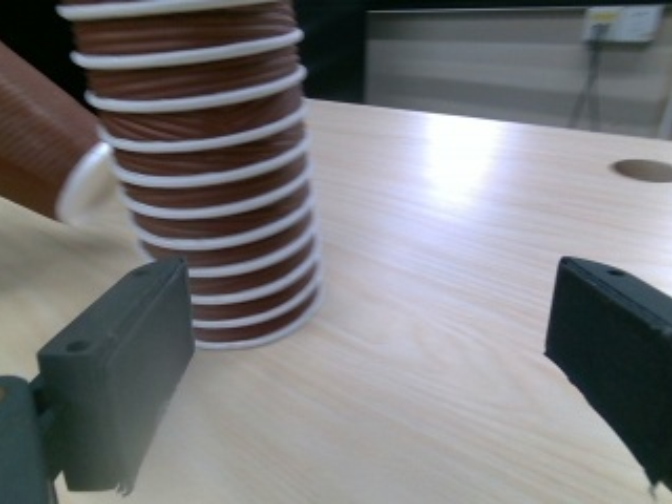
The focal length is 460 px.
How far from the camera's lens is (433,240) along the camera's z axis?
288mm

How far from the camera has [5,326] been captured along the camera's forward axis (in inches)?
9.48

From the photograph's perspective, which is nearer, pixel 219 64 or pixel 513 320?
pixel 219 64

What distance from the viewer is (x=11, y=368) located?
0.211m

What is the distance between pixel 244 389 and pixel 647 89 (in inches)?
59.10

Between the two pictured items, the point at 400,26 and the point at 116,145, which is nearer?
the point at 116,145

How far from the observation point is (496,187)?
1.147 feet

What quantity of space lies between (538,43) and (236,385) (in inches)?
60.25

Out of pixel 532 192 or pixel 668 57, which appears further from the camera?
pixel 668 57

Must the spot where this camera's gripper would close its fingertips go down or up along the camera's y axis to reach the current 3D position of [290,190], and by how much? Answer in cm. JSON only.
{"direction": "up", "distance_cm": 3.2}

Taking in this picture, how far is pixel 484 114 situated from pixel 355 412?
1600 mm

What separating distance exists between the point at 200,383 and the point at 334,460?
0.231 ft

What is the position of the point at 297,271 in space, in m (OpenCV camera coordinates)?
(-0.018, 0.009, 0.211)

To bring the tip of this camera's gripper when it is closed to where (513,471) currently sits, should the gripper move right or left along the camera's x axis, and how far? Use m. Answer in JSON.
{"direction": "right", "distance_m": 0.053}

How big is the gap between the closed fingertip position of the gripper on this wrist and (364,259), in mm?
162

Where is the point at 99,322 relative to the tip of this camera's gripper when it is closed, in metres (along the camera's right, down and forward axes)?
(-0.044, 0.005, -0.041)

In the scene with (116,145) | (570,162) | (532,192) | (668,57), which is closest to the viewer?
(116,145)

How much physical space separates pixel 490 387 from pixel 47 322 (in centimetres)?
22.5

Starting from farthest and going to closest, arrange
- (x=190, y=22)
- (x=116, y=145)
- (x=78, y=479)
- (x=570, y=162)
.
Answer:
1. (x=570, y=162)
2. (x=116, y=145)
3. (x=190, y=22)
4. (x=78, y=479)

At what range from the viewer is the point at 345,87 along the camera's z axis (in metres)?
1.490

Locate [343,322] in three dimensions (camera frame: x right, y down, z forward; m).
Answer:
(0.004, 0.035, 0.226)

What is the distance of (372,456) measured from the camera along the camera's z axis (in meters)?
0.162

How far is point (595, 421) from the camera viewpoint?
169 millimetres

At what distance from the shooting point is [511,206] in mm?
321

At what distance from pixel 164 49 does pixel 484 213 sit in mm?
234

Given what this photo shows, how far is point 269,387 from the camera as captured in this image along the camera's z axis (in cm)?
19.3

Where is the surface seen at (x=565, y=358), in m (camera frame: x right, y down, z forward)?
(0.048, 0.022, 0.096)
